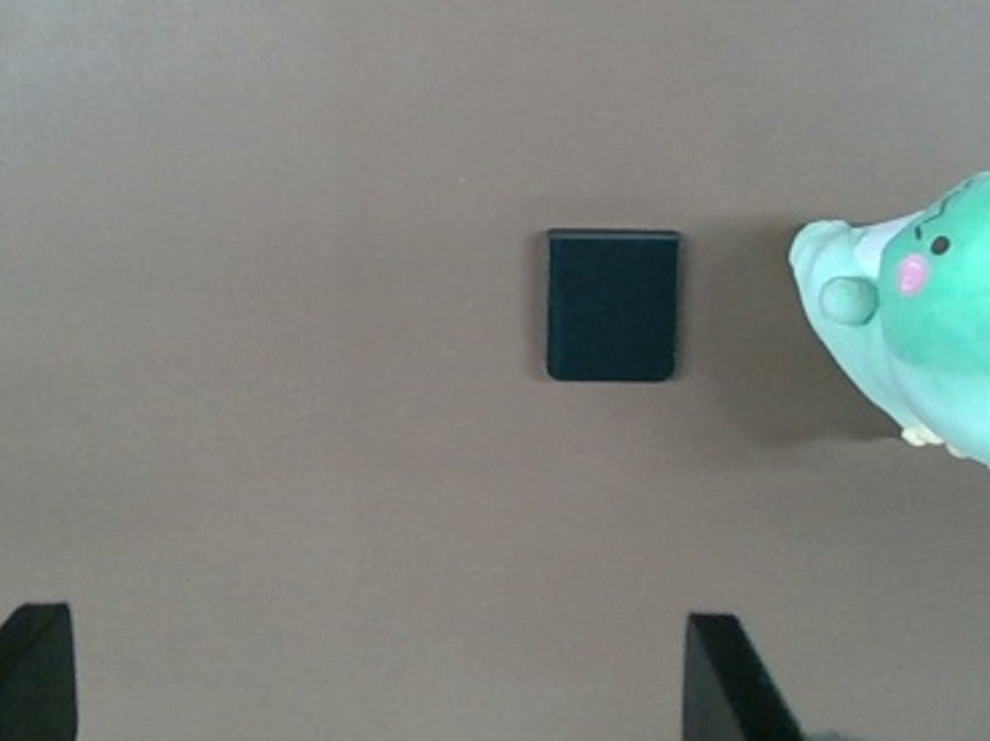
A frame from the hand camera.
Input: Starting at the plush in the picture, which horizontal direction leads away from the phone, right or left?
Output: Right
Input: Relative to the plush, is steering to the left a move away from or toward it?
Output: Away from
